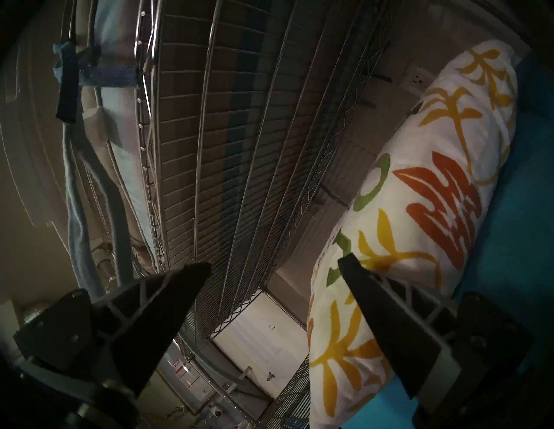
The point at (x=134, y=241) and the point at (x=253, y=84): which one is nearer to the camera?
the point at (x=253, y=84)

Work out which of the point at (x=224, y=338) and the point at (x=90, y=50) is closer to the camera.
the point at (x=90, y=50)

Say the depth of the point at (x=230, y=359).
~220.8 cm

Depth of the point at (x=414, y=52) from the viewer?
~39.1 cm

